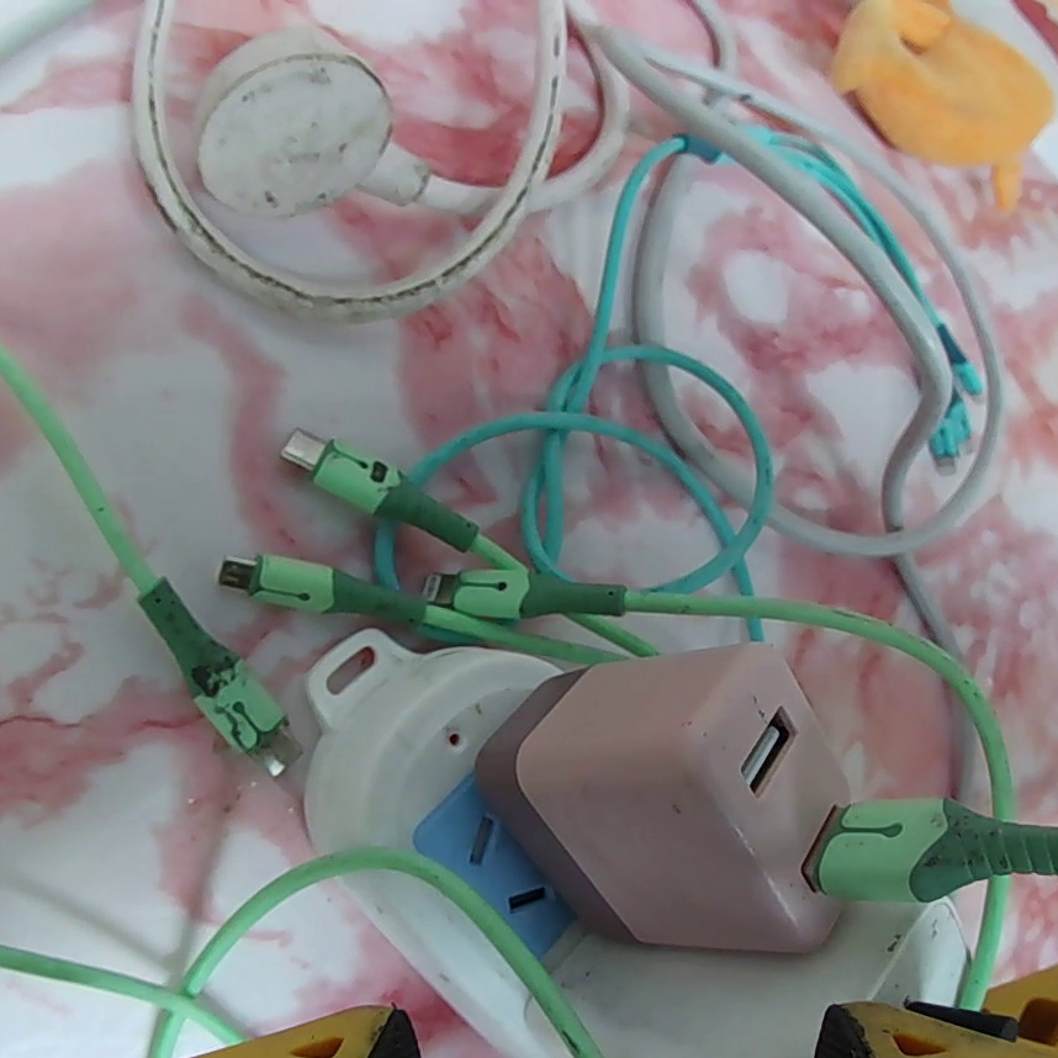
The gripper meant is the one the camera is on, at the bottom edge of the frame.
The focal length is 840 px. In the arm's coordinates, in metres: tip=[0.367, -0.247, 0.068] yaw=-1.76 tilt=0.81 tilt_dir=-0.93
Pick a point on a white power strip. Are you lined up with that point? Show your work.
White power strip: pixel (707, 1036)
Going straight down, the gripper lands at: (424, 946)
Offset right in the picture ≈ 0.026 m
Offset up in the picture ≈ -0.010 m
Picture right, in the arm's axes = (cos(yaw), sin(yaw)) = (cos(-1.76), sin(-1.76)) = (-0.188, -0.982)
Picture up, in the arm's axes = (-sin(yaw), cos(yaw)) = (0.982, -0.188)
Move = offset right · picture right + offset up · picture up = 0.026 · (-0.188, -0.982) + (-0.010) · (0.982, -0.188) = (-0.015, -0.024) m
Goal = tip + move = (0.367, -0.247) + (-0.015, -0.024) = (0.352, -0.271) m
Distance to move = √((-0.015)² + (-0.024)²) = 0.028 m
Lined up (within 0.02 m)? 0.028 ≥ 0.02, so no
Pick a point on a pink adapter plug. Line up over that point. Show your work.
Pink adapter plug: pixel (667, 791)
Going straight down, the gripper lands at: (424, 946)
Offset right in the picture ≈ 0.013 m
Offset up in the picture ≈ 0.028 m
Picture right, in the arm's axes = (cos(yaw), sin(yaw)) = (cos(-1.76), sin(-1.76)) = (-0.188, -0.982)
Picture up, in the arm's axes = (-sin(yaw), cos(yaw)) = (0.982, -0.188)
Move = offset right · picture right + offset up · picture up = 0.013 · (-0.188, -0.982) + 0.028 · (0.982, -0.188) = (0.025, -0.018) m
Goal = tip + move = (0.367, -0.247) + (0.025, -0.018) = (0.392, -0.265) m
Distance to move = √(0.025² + (-0.018)²) = 0.031 m
Lined up to begin with (within 0.02 m)? 0.031 ≥ 0.02, so no
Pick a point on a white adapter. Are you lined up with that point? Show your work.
White adapter: pixel (295, 111)
Going straight down, the gripper lands at: (424, 946)
Offset right in the picture ≈ -0.033 m
Offset up in the picture ≈ 0.135 m
Picture right, in the arm's axes = (cos(yaw), sin(yaw)) = (cos(-1.76), sin(-1.76)) = (-0.188, -0.982)
Picture up, in the arm's axes = (-sin(yaw), cos(yaw)) = (0.982, -0.188)
Move = offset right · picture right + offset up · picture up = -0.033 · (-0.188, -0.982) + 0.135 · (0.982, -0.188) = (0.139, 0.007) m
Goal = tip + move = (0.367, -0.247) + (0.139, 0.007) = (0.506, -0.240) m
Distance to move = √(0.139² + 0.007²) = 0.139 m
Lined up (within 0.02 m)? 0.139 ≥ 0.02, so no
